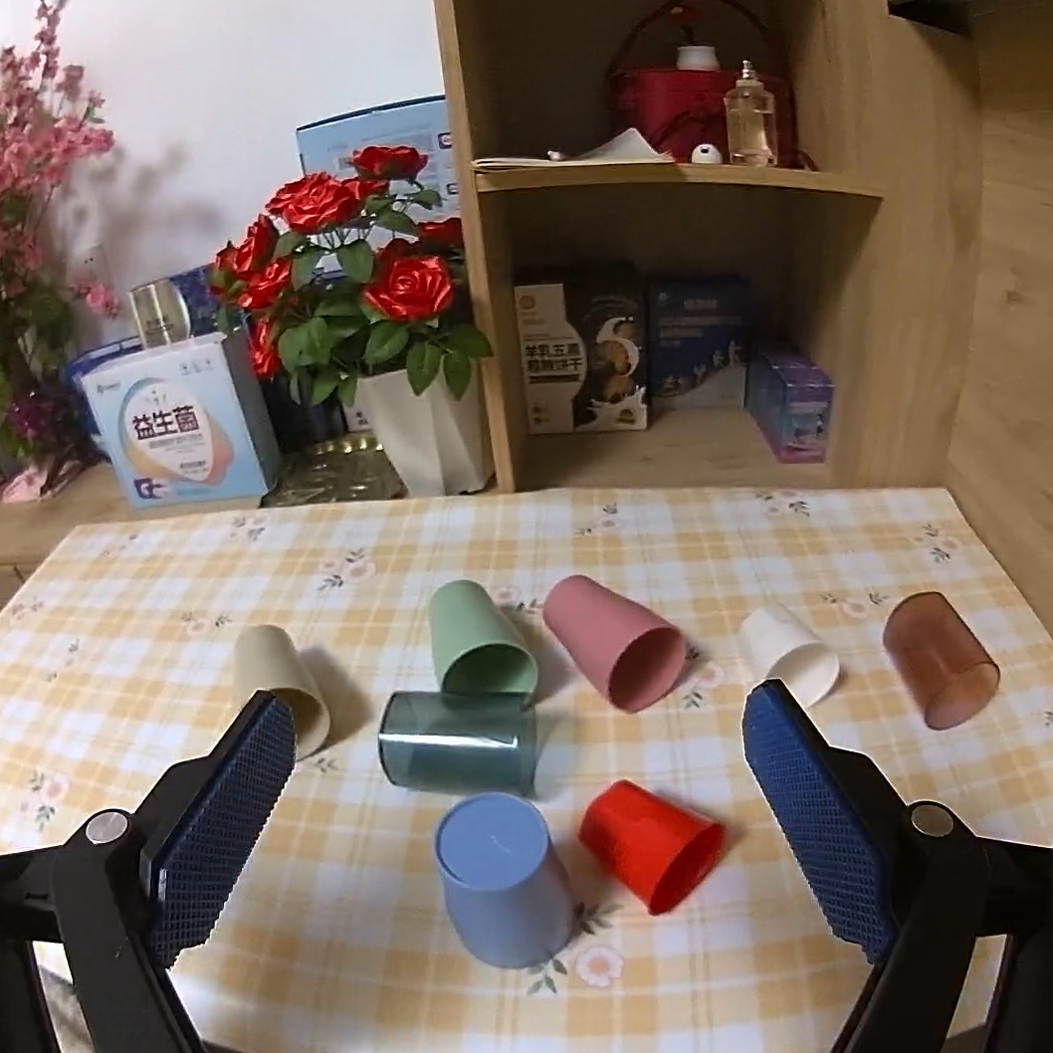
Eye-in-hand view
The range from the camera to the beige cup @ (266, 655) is 43.0 centimeters.
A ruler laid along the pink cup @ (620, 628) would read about 11.9 centimeters.
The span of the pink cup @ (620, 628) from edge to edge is 6.3 centimeters.
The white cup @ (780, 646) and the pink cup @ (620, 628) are 11.5 centimeters apart.
